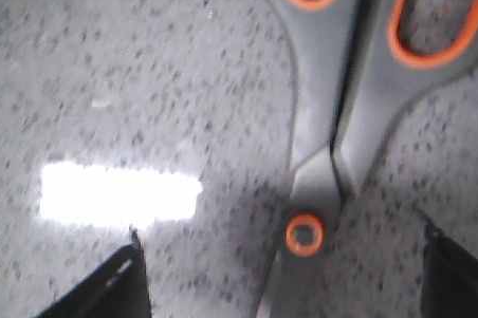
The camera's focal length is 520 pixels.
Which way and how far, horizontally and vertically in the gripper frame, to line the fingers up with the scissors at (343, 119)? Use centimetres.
Right: 1.6 centimetres, up: 2.4 centimetres.
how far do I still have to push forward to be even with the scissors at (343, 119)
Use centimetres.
4.1 centimetres.
